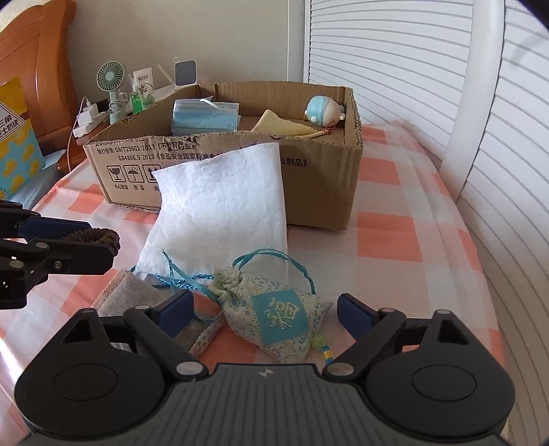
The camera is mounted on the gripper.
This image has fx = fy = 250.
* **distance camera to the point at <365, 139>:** 338 mm
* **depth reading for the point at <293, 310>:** 138 mm
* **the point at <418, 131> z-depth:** 369 mm
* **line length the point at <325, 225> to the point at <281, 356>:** 110 mm
